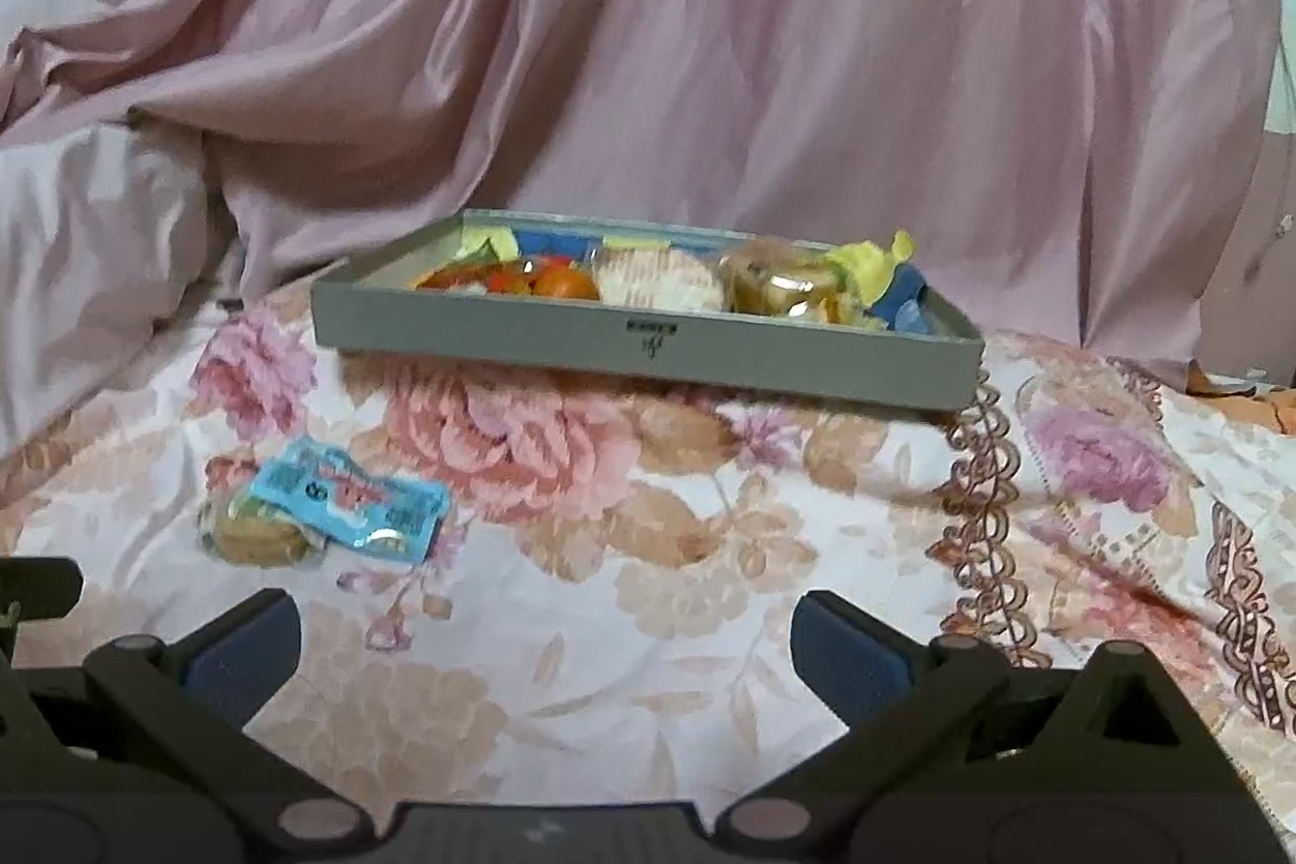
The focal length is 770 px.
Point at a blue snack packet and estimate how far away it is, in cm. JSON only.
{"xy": [381, 516], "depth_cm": 35.3}
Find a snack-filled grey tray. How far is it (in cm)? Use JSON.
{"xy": [370, 306], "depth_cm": 38.3}
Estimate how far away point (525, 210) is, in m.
0.686
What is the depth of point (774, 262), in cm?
38.8
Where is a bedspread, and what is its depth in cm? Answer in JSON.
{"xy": [588, 638], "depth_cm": 30.4}
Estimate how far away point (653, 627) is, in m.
0.310
